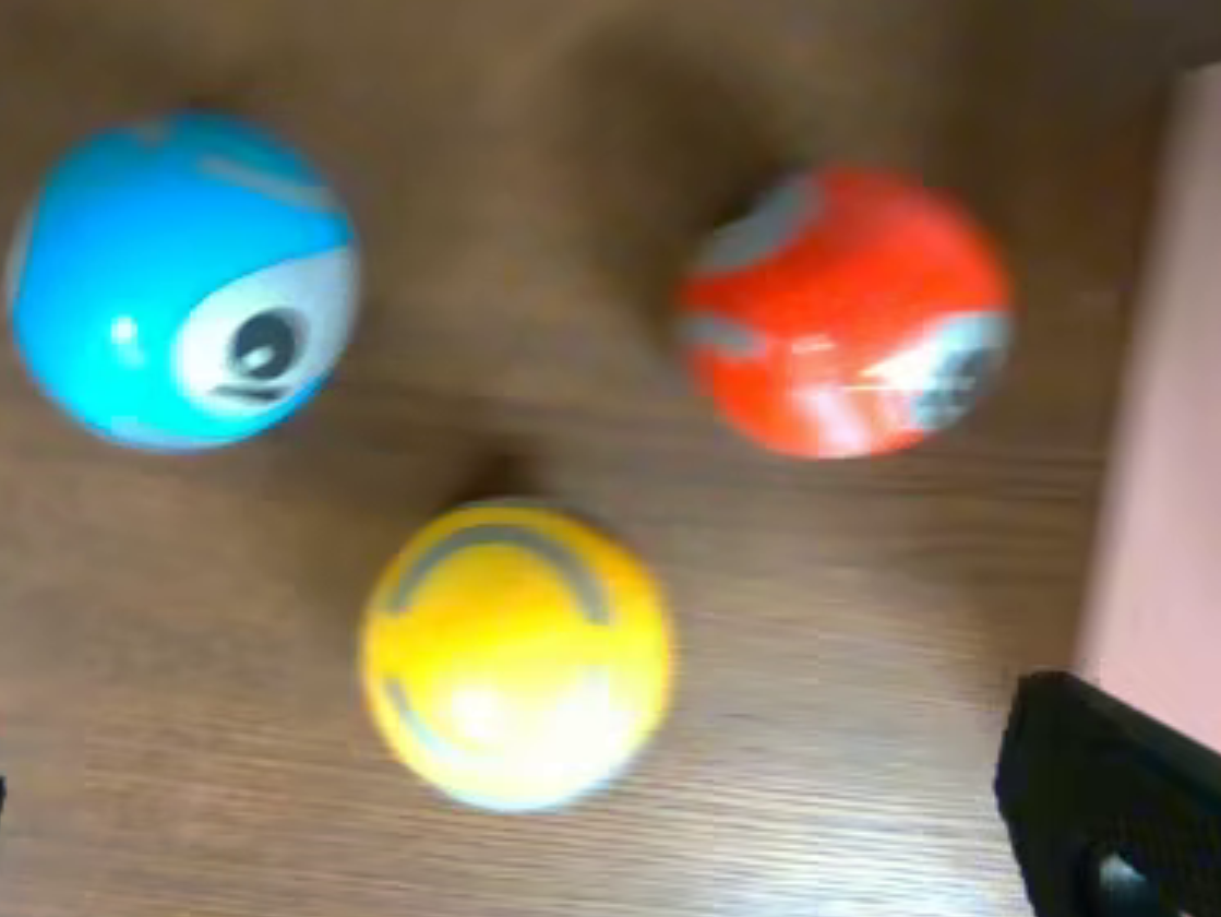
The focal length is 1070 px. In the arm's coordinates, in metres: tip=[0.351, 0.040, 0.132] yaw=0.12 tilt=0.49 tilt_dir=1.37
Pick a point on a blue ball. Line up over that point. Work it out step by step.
Blue ball: pixel (181, 286)
Spot straight below the gripper: (407, 543)
Offset right in the picture ≈ -0.039 m
Offset up in the picture ≈ 0.046 m
Picture right, in the arm's axes = (cos(yaw), sin(yaw)) = (cos(0.12), sin(0.12)) = (0.993, 0.120)
Picture up, in the arm's axes = (-sin(yaw), cos(yaw)) = (-0.120, 0.993)
Move = offset right × picture right + offset up × picture up = -0.039 × (0.993, 0.120) + 0.046 × (-0.120, 0.993) = (-0.044, 0.041) m
Goal = tip + move = (0.351, 0.040) + (-0.044, 0.041) = (0.307, 0.081) m
Length of the move = √((-0.044)² + 0.041²) = 0.060 m
Lined up to begin with (within 0.02 m)? 0.060 ≥ 0.02, so no
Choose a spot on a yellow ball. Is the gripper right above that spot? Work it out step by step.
Yellow ball: pixel (515, 640)
Spot straight below the gripper: (407, 543)
Offset right in the picture ≈ 0.018 m
Offset up in the picture ≈ -0.014 m
Picture right, in the arm's axes = (cos(yaw), sin(yaw)) = (cos(0.12), sin(0.12)) = (0.993, 0.120)
Picture up, in the arm's axes = (-sin(yaw), cos(yaw)) = (-0.120, 0.993)
Move = offset right × picture right + offset up × picture up = 0.018 × (0.993, 0.120) + (-0.014) × (-0.120, 0.993) = (0.020, -0.012) m
Goal = tip + move = (0.351, 0.040) + (0.020, -0.012) = (0.371, 0.028) m
Length of the move = √(0.020² + (-0.012)²) = 0.023 m
Lined up (within 0.02 m)? 0.023 ≥ 0.02, so no
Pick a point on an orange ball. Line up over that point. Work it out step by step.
Orange ball: pixel (842, 296)
Spot straight below the gripper: (407, 543)
Offset right in the picture ≈ 0.078 m
Offset up in the picture ≈ 0.047 m
Picture right, in the arm's axes = (cos(yaw), sin(yaw)) = (cos(0.12), sin(0.12)) = (0.993, 0.120)
Picture up, in the arm's axes = (-sin(yaw), cos(yaw)) = (-0.120, 0.993)
Move = offset right × picture right + offset up × picture up = 0.078 × (0.993, 0.120) + 0.047 × (-0.120, 0.993) = (0.072, 0.056) m
Goal = tip + move = (0.351, 0.040) + (0.072, 0.056) = (0.423, 0.096) m
Length of the move = √(0.072² + 0.056²) = 0.091 m
Lined up to begin with (within 0.02 m)? 0.091 ≥ 0.02, so no
